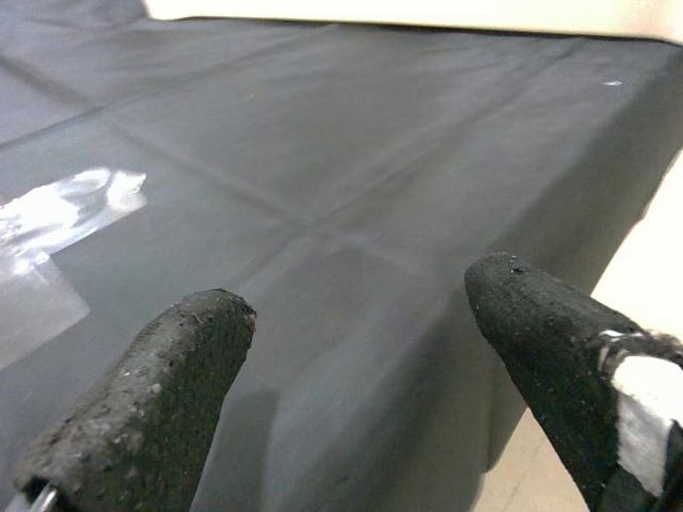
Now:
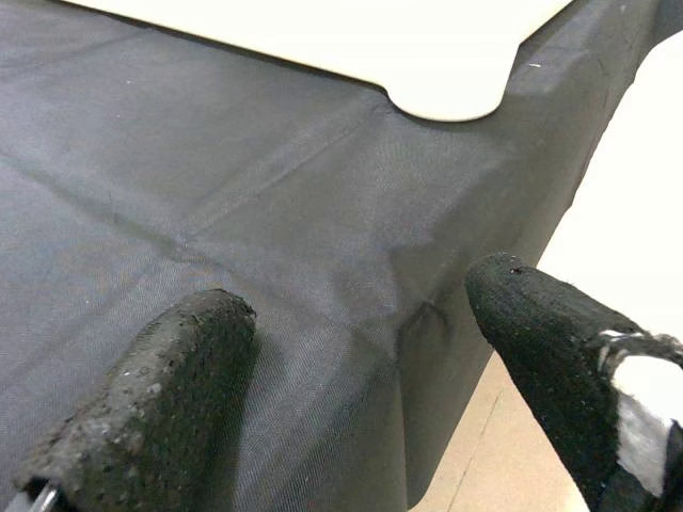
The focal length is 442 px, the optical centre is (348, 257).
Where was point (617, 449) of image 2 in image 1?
on the gripper
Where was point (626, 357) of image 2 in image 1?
on the gripper
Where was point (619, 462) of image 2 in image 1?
on the gripper
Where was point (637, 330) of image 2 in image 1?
on the gripper
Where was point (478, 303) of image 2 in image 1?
on the gripper
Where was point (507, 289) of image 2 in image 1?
on the gripper
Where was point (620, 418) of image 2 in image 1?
on the gripper
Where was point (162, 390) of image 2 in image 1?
on the gripper
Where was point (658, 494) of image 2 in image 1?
on the gripper
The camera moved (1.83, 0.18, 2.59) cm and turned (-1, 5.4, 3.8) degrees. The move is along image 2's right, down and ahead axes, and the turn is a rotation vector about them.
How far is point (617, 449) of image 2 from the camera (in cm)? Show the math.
Match in image 1: it moves with the camera, so can't triangulate
Depth by eye ≈ 6.3 cm
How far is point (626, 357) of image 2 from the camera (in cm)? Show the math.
Match in image 1: it moves with the camera, so can't triangulate
Depth by eye ≈ 6.0 cm
